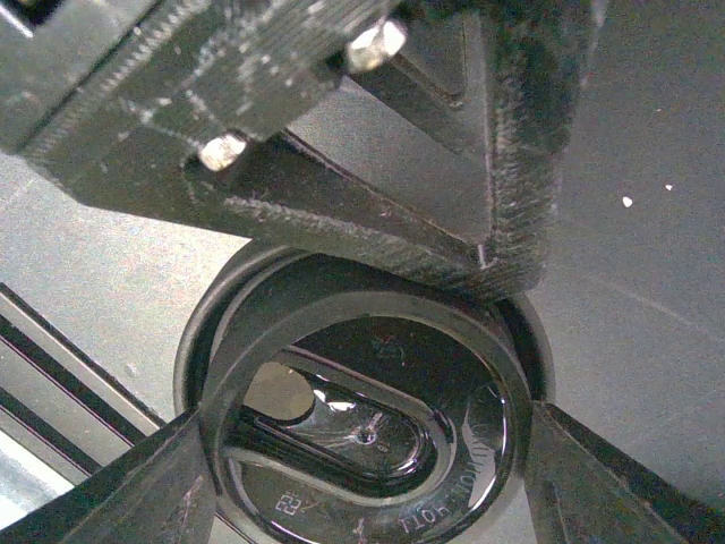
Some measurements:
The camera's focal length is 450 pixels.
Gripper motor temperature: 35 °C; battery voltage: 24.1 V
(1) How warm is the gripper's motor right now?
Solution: 35 °C
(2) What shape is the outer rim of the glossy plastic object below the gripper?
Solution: round
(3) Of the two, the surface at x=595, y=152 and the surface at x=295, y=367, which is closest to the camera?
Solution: the surface at x=295, y=367
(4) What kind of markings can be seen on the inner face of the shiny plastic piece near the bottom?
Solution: raised lettering and small symbols
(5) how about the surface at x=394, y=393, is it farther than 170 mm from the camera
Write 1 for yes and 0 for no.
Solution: 0
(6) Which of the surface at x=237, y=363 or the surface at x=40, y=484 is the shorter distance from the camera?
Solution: the surface at x=237, y=363
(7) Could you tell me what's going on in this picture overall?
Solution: A dark gripper with worn edges reaches in from the top of the view, right over a glossy black plastic lid. The lid rests on a grey surface, with some dark parallel strips at the lower left and a couple of tiny pale specks at the right.
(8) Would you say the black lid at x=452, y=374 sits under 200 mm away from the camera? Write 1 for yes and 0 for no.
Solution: 1
